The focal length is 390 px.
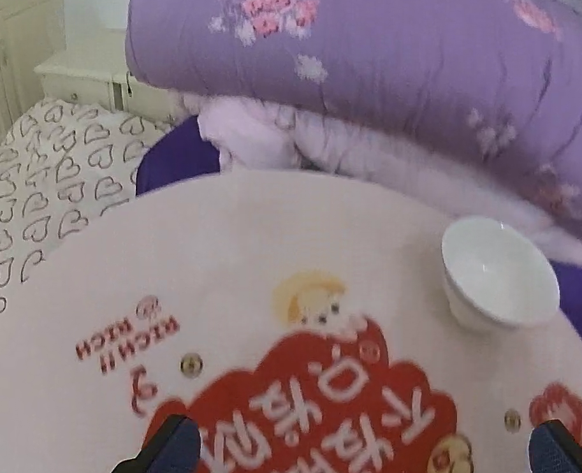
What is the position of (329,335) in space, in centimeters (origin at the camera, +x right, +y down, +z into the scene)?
(3.1, 8.3, 33.7)

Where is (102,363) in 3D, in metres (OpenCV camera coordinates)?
(-0.154, 0.093, 0.292)

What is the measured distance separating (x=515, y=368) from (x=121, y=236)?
408 millimetres

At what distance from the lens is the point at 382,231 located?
1.433 ft

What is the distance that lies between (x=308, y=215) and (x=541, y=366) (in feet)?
0.952

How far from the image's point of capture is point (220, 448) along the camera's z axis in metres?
0.263

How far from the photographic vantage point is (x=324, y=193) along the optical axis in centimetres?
45.9

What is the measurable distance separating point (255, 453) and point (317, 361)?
9.2cm

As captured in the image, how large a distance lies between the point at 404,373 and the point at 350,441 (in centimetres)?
7.8

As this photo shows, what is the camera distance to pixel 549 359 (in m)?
0.348

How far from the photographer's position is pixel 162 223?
0.405m

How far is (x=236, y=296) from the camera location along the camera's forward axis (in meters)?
0.353

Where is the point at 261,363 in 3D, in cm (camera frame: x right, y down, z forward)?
(-2.5, 9.9, 31.2)

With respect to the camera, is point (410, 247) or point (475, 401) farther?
point (410, 247)

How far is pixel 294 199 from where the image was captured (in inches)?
17.59

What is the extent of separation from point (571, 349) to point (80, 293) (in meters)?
0.504

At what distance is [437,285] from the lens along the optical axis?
0.396m

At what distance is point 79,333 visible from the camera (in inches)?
12.12

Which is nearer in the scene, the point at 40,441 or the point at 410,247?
the point at 40,441

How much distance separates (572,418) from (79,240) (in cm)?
52.5

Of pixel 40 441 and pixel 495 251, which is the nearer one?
pixel 40 441
